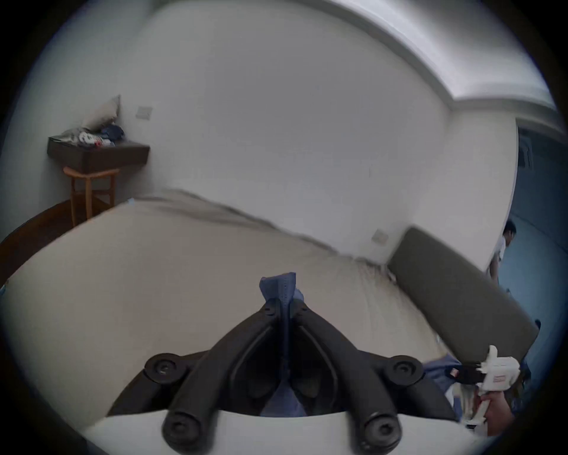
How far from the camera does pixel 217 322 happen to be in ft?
1.265

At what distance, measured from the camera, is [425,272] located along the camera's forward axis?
3.138 ft

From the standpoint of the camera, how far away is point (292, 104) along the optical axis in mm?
906

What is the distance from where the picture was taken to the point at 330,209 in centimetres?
119.7

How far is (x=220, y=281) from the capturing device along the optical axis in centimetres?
52.8

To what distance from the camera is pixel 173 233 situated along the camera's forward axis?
62.5cm

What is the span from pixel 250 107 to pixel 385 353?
1.486 metres

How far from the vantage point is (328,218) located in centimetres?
122.1

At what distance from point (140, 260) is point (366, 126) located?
1463 millimetres

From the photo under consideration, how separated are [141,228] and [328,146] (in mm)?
1161

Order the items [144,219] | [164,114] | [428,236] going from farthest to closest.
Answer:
[428,236] > [164,114] > [144,219]

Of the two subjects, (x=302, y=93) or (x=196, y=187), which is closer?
(x=302, y=93)

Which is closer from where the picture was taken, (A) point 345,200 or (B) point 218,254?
(B) point 218,254

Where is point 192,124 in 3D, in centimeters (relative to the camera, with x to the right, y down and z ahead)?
(-63.2, -71.1, 89.9)

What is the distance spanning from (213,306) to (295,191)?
898 mm

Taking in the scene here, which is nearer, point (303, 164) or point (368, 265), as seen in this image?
point (303, 164)

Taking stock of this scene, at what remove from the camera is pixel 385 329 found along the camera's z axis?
601 millimetres

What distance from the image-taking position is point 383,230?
1.289 metres

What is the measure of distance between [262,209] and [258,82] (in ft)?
2.960

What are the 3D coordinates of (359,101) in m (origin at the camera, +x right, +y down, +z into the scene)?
(0.541, -0.907, 0.900)

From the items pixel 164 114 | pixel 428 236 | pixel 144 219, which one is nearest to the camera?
pixel 144 219

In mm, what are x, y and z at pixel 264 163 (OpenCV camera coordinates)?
(-129, -426, 1050)

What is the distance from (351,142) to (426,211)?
3.062ft
